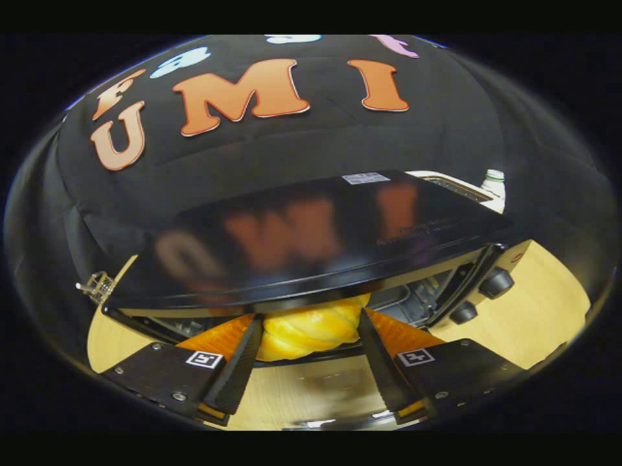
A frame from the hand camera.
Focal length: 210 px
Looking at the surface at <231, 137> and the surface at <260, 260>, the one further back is the surface at <231, 137>.
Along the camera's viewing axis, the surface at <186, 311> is 11 centimetres out.
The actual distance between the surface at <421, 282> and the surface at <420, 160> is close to 64 centimetres.
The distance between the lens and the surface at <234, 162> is 59 centimetres.
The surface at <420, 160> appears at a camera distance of 65 centimetres.
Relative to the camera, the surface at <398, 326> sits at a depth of 10 centimetres.
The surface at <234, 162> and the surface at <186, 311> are 59 centimetres apart.
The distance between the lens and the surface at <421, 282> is 20 centimetres.
